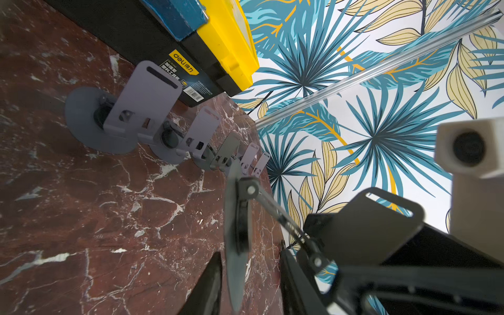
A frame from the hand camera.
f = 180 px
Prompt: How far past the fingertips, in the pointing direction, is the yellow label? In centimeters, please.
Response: 27.1 cm

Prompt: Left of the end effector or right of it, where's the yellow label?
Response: Left

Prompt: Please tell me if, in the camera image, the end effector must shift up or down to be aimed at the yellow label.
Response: Up

